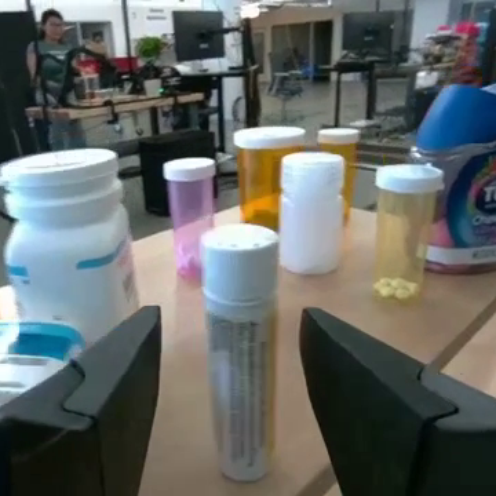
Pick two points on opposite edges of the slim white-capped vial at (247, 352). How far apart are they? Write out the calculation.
Real size ≈ 1.7 cm
Endpoints: (208, 352), (274, 352)
Size in pixels = 274 − 208 = 66 px
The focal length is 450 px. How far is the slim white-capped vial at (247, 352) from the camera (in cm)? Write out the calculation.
Depth = focal length × real size ÷ size in pixels = 450 × 1.7 ÷ 66 = 11.6 cm
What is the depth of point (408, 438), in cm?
6.3
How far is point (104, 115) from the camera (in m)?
3.004
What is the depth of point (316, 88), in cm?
529.2
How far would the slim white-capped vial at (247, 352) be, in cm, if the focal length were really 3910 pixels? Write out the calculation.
Depth = focal length × real size ÷ size in pixels = 3910 × 1.7 ÷ 66 = 100.7 cm
